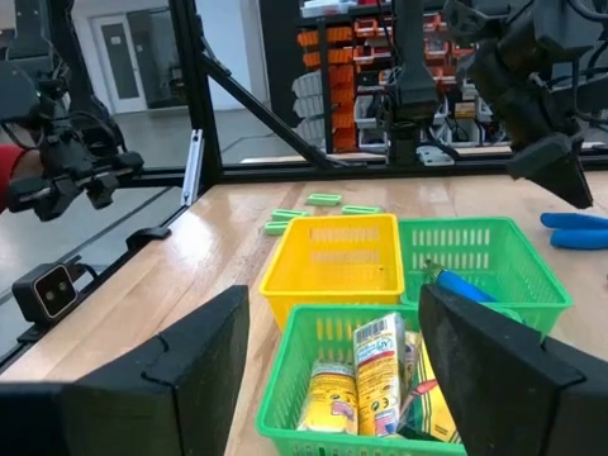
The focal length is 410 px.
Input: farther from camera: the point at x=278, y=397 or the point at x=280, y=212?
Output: point at x=280, y=212
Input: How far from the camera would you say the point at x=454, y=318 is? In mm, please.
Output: 87
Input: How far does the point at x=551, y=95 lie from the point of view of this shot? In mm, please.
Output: 435
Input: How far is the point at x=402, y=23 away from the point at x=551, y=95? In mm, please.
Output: 287
